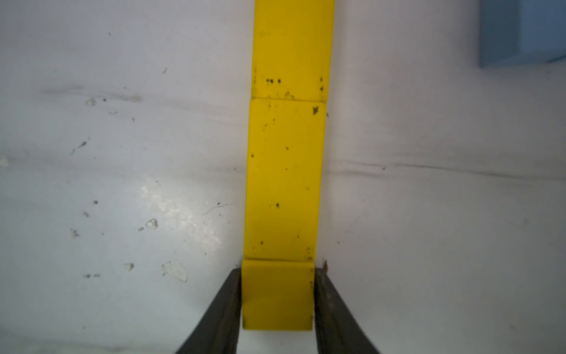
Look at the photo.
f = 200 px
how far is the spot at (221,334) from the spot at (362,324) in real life 8 centimetres
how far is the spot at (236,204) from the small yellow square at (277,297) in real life 4 centimetres
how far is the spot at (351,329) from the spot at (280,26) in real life 10 centimetres
